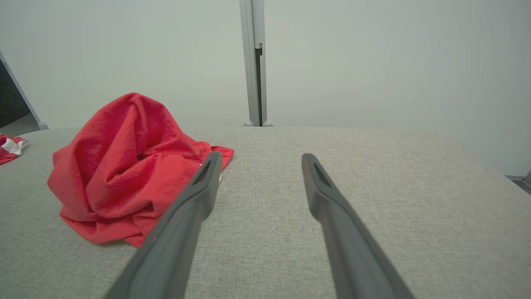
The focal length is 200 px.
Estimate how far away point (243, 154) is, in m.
0.323
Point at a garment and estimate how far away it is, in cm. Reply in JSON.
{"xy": [126, 166], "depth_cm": 19.1}
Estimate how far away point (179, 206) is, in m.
0.073
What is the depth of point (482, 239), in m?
0.189
